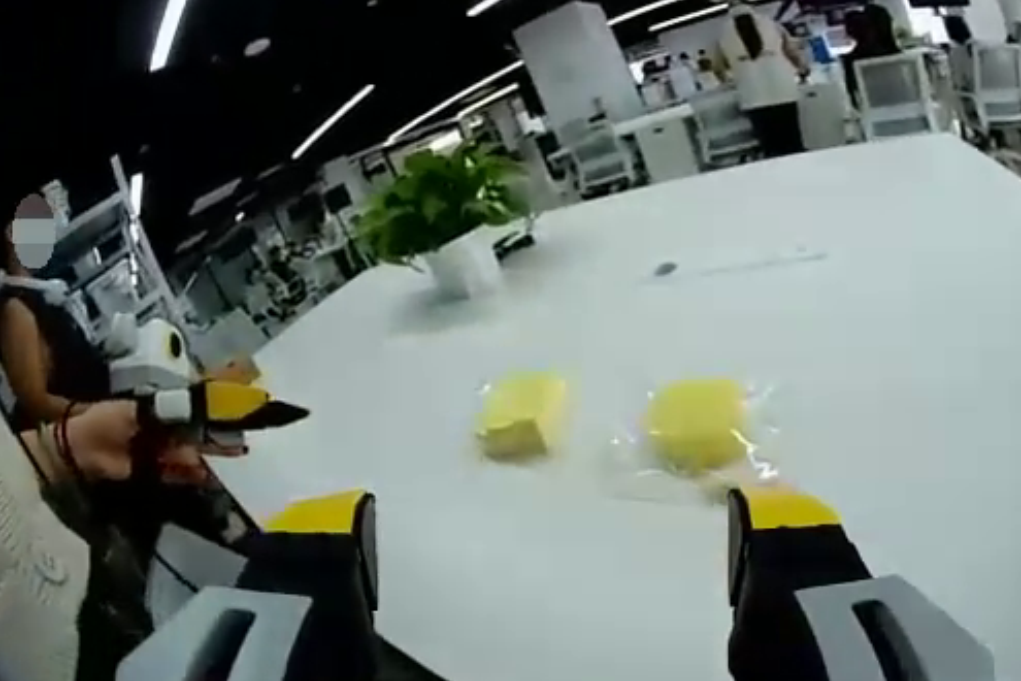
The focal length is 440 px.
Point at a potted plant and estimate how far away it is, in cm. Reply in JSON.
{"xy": [421, 219], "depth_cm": 84.5}
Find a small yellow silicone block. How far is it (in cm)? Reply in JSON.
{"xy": [698, 415], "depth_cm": 31.2}
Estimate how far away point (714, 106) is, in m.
2.877
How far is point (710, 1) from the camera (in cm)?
493.1
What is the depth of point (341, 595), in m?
0.062
